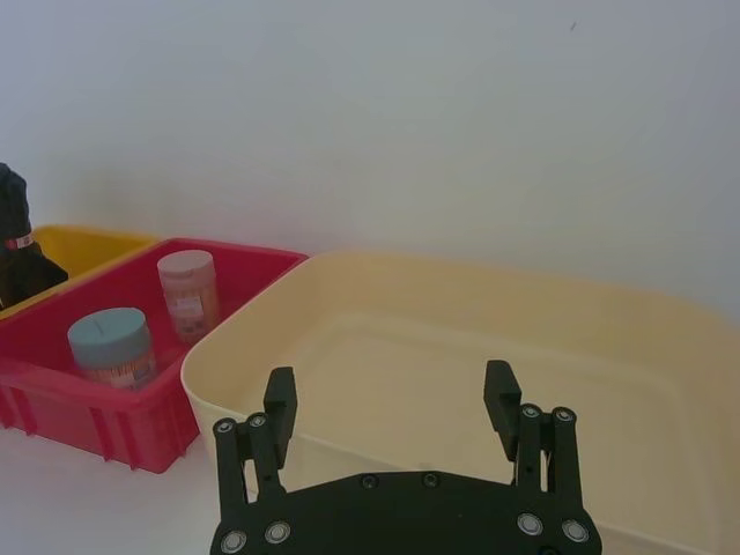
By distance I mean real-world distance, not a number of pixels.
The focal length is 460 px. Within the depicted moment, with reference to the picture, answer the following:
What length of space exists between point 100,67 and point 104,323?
307mm

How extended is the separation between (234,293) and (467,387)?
0.892 ft

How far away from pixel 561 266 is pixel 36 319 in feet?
1.48

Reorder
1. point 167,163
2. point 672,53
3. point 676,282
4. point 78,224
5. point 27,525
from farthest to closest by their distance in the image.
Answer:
point 78,224 > point 167,163 > point 676,282 > point 672,53 > point 27,525

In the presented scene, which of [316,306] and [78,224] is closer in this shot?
[316,306]

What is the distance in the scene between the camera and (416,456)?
0.32 m

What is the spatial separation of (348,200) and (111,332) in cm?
24.4

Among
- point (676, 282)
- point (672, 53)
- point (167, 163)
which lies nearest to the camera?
point (672, 53)

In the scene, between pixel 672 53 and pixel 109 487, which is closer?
pixel 109 487

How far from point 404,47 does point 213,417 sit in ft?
1.07

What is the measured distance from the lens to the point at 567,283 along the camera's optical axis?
41.3 cm

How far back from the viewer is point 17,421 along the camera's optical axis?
1.061 ft

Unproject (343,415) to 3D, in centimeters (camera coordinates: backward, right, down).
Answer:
(-35.5, -2.2, 10.8)

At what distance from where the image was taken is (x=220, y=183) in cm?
48.7

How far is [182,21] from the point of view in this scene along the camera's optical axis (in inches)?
16.70

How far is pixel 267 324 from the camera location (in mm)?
378

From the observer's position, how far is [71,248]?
542mm

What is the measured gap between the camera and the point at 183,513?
0.28 meters

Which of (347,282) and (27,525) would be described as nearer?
(27,525)

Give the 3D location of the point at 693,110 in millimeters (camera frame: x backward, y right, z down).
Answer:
(-341, 243, -127)

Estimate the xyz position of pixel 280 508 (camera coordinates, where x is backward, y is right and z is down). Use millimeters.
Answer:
(-106, -22, 54)

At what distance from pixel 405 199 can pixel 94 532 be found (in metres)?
0.35

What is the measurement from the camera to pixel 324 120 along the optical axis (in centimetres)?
42.9
